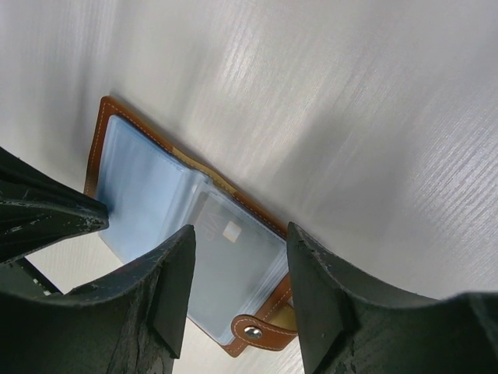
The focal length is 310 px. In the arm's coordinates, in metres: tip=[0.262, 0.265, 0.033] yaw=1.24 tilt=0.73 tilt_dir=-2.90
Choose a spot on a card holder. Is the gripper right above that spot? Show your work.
Card holder: pixel (154, 190)
Spot straight below the gripper: (253, 221)
Offset right in the image ≈ -0.065 m
Offset up in the image ≈ 0.010 m
Image right, in the arm's axes = (cos(yaw), sin(yaw)) = (cos(1.24), sin(1.24)) = (0.325, 0.946)
Image up, in the arm's axes = (-sin(yaw), cos(yaw)) = (-0.946, 0.325)
Move = offset right × image right + offset up × image up = -0.065 × (0.325, 0.946) + 0.010 × (-0.946, 0.325) = (-0.031, -0.058) m
Goal = tip + move = (0.262, 0.265) + (-0.031, -0.058) = (0.231, 0.207) m
Distance to move = √((-0.031)² + (-0.058)²) = 0.066 m
Lined up (within 0.02 m)? 0.066 ≥ 0.02, so no
